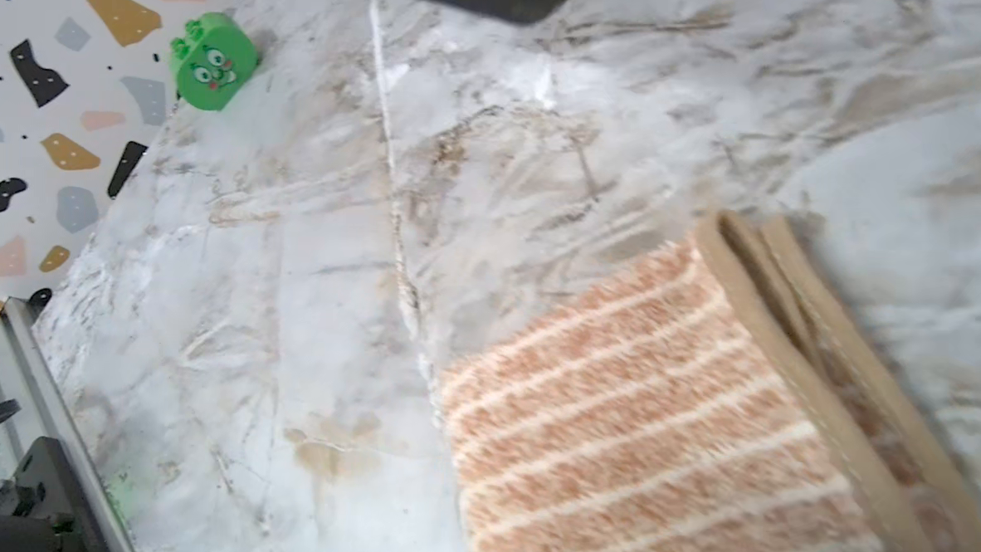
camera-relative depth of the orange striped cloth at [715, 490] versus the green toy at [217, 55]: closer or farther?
closer
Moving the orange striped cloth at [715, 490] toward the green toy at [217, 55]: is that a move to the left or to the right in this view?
left
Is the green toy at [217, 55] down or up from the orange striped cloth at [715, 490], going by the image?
up
